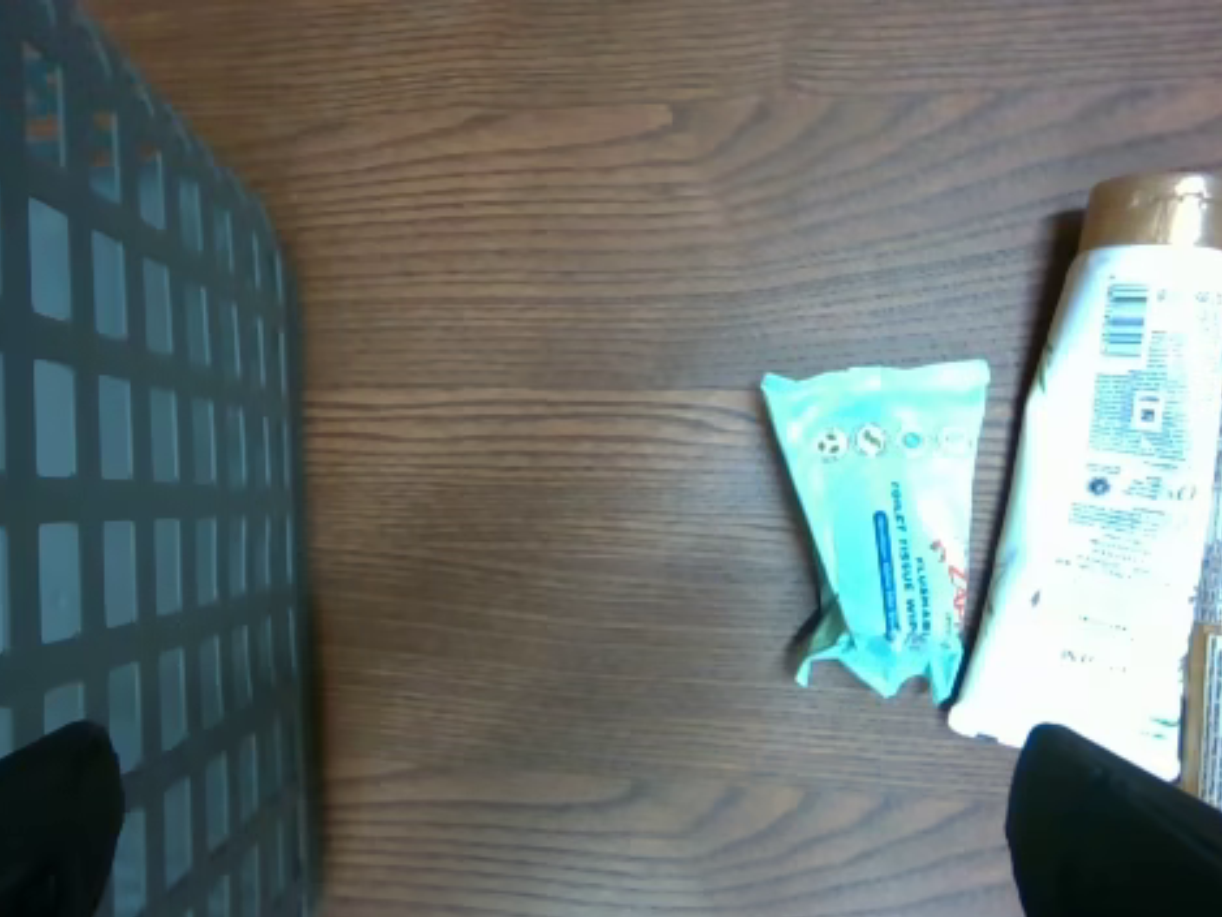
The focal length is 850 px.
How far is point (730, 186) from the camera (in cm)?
35.4
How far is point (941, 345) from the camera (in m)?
0.34
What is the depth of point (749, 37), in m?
0.35
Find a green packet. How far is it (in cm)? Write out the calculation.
Location: (874, 425)
Opposite edges: (874, 369), (895, 692)
Size in the image = sqrt((895 - 874)**2 + (692 - 369)**2) = 324 px
True size ~ 12.1 cm
Depth = focal length * true size / size in the image = 850 * 12.1 / 324 = 31.7 cm
